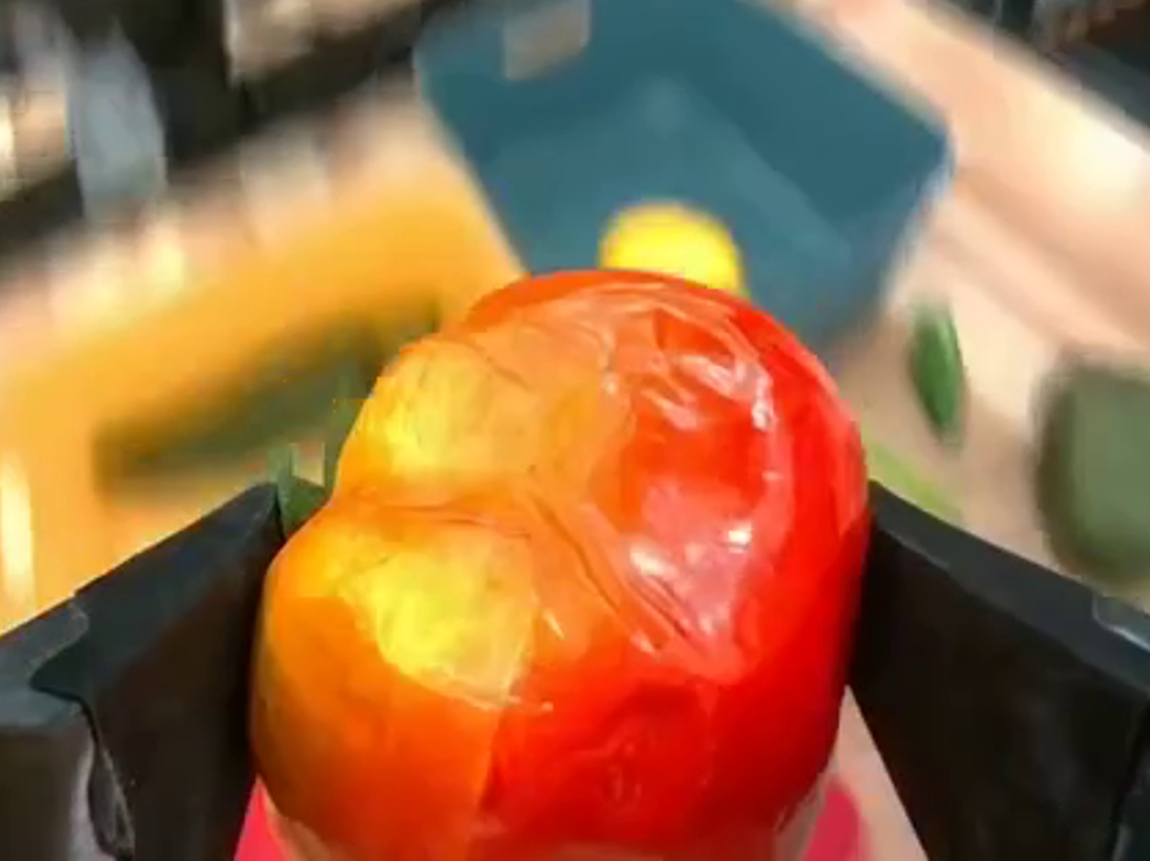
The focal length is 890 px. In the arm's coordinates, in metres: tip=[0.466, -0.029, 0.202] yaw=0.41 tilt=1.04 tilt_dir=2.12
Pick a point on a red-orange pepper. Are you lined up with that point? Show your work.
Red-orange pepper: at (562, 570)
Spot straight below the gripper: (556, 531)
Error right in the image ≈ 0.004 m
Error up in the image ≈ -0.019 m
Image right, in the arm's axes = (cos(yaw), sin(yaw)) = (cos(0.41), sin(0.41)) = (0.917, 0.399)
Image up, in the arm's axes = (-sin(yaw), cos(yaw)) = (-0.399, 0.917)
Move = error right × image right + error up × image up = 0.004 × (0.917, 0.399) + (-0.019) × (-0.399, 0.917) = (0.011, -0.016) m
Target = tip + move = (0.466, -0.029) + (0.011, -0.016) = (0.477, -0.045) m
Length of the move = √(0.011² + (-0.016)²) = 0.019 m
Lined up (within 0.02 m)? 0.019 < 0.02, so yes
